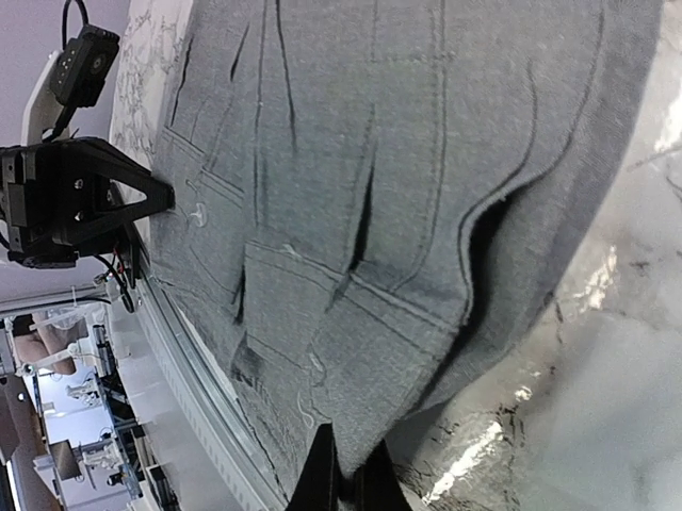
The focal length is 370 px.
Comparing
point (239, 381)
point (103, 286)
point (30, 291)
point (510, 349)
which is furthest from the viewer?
point (103, 286)

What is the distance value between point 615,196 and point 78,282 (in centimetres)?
78.7

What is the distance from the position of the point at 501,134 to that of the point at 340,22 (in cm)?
6.7

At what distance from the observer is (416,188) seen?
94mm

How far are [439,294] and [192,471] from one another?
1.361 feet

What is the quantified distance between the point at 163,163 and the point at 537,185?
232 mm

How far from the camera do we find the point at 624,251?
6.2 centimetres

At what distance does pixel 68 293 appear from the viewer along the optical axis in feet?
1.98

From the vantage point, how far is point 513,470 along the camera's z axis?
8.5cm

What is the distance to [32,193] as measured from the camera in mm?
169

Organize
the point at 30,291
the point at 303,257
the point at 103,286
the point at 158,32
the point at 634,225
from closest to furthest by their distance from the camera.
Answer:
the point at 634,225 < the point at 303,257 < the point at 158,32 < the point at 30,291 < the point at 103,286

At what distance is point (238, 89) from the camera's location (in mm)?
154

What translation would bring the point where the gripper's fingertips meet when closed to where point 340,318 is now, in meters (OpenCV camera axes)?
(0.002, -0.031, 0.023)

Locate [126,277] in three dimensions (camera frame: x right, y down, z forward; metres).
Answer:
(-0.279, 0.033, 0.444)

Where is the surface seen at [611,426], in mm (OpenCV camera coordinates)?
(68, 42, 64)

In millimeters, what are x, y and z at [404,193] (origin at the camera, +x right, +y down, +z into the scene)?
(19, -16, 97)

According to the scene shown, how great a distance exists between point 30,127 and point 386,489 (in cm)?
26.4

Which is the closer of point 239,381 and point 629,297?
point 629,297

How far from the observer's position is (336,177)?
115mm

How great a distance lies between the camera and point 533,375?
0.08 m

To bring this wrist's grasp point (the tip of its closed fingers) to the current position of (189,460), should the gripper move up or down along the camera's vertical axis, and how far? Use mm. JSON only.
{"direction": "down", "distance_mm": 193}

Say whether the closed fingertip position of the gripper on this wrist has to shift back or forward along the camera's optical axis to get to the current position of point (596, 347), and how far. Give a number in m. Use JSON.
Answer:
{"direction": "back", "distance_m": 0.026}

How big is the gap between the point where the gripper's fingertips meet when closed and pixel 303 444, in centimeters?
6.3

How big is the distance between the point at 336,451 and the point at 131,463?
322.5 cm

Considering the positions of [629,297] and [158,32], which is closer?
[629,297]

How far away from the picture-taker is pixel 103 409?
8.829 feet
